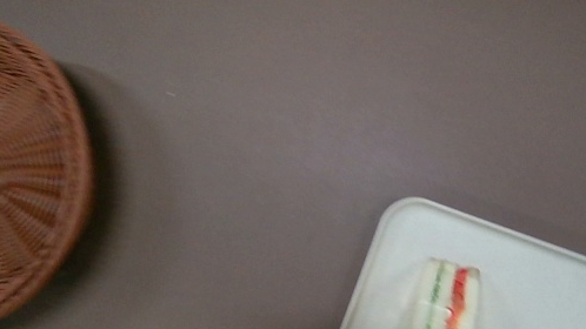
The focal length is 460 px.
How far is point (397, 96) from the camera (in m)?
0.43
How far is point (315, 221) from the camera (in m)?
0.43
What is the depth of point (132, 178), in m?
0.45
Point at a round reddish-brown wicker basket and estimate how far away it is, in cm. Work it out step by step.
Position in the image: (31, 138)
Edge pixels: (33, 45), (33, 294)
Apparent span = 294 − 45 = 249 px
Physical span ≈ 22.1 cm
Distance from the camera = focal length × physical span ÷ apparent span = 460 × 22.1 ÷ 249 = 40.8 cm
